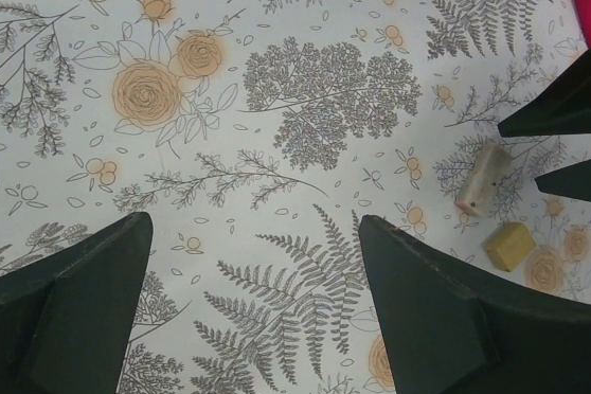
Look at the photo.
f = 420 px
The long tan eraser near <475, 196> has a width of 0.022 meters.
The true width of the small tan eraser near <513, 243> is 0.026 meters.
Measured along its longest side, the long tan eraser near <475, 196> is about 0.056 meters.
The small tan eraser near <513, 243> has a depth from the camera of 0.301 meters.
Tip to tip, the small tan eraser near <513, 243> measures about 0.036 meters.
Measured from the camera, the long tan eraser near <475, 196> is 0.295 meters away.
